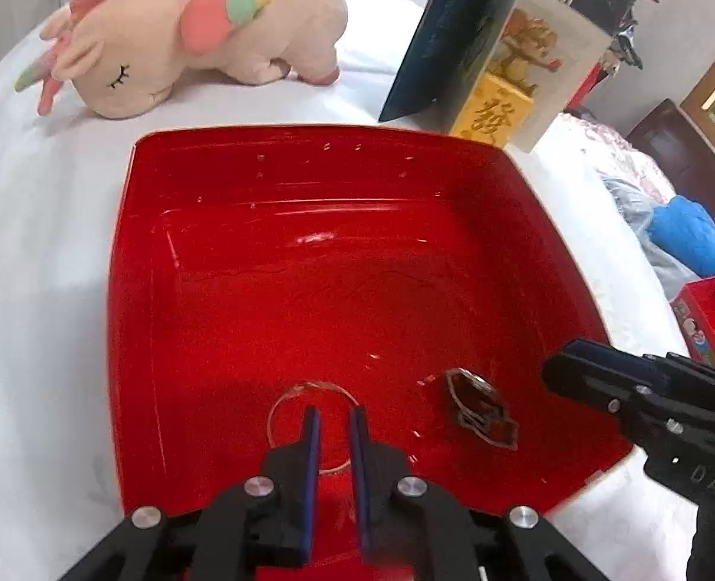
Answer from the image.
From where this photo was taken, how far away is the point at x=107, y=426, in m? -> Roughly 0.142 m from the viewpoint.
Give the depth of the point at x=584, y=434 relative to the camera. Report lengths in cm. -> Roughly 18.4 cm from the viewpoint.
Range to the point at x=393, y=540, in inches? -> Maybe 2.4 in.
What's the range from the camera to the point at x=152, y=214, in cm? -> Its depth is about 20.0 cm.
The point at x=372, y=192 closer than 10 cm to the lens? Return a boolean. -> false
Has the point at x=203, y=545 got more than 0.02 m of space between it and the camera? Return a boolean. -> true
